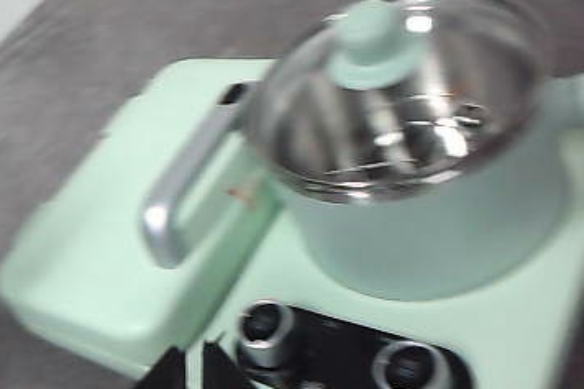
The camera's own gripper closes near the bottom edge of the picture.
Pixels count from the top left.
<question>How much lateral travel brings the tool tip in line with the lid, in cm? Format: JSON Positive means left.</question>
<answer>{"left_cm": -11.3}</answer>
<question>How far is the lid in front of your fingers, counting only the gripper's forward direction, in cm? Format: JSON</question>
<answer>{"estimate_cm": 26.8}</answer>
